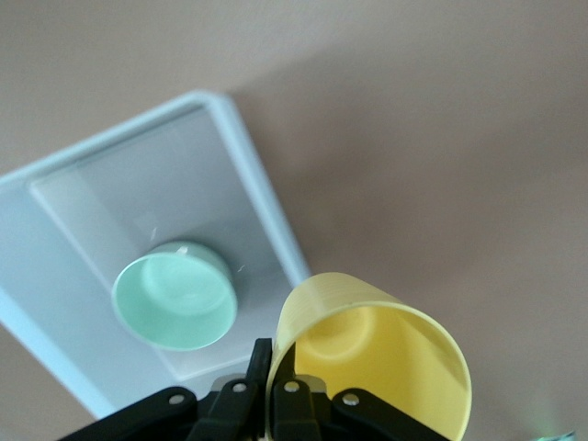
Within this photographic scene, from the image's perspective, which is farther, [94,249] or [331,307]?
[94,249]

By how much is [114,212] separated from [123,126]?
91 millimetres

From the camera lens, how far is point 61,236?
0.370 metres

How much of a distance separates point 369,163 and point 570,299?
31.1 centimetres

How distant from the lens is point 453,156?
0.347 meters

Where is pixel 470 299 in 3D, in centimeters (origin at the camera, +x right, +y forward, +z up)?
(20.8, 42.3, -8.9)

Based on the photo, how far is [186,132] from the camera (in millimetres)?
328

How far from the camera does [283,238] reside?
381mm

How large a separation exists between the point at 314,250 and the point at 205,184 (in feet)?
0.441

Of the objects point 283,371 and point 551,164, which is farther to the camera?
point 551,164

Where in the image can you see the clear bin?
[258,183]

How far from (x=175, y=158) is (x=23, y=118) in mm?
137

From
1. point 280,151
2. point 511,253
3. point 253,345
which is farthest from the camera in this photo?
point 253,345

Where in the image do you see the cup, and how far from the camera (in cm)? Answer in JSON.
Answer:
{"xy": [377, 359], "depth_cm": 19.9}

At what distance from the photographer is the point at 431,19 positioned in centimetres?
29.5

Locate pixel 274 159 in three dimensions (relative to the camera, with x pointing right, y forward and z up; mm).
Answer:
(-22, 343, 63)

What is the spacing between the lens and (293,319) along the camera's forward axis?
0.497 feet

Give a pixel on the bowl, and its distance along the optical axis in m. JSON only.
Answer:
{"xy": [175, 295], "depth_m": 0.410}

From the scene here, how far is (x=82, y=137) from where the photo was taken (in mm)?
329

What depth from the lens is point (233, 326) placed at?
436mm
